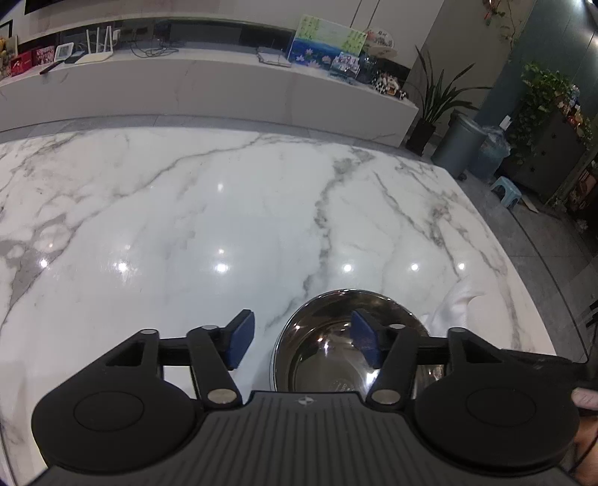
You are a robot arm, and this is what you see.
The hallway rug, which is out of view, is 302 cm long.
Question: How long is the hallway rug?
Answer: The hallway rug is 302 cm long.

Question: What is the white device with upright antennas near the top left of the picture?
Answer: A wireless router

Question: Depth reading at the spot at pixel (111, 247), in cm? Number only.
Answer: 23.1

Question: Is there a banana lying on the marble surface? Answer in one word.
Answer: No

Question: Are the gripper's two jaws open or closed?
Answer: Open

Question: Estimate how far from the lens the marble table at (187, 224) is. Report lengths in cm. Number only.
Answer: 27.8

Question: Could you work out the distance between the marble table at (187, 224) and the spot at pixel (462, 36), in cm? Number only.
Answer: 199.6

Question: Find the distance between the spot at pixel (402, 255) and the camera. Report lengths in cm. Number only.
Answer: 35.0

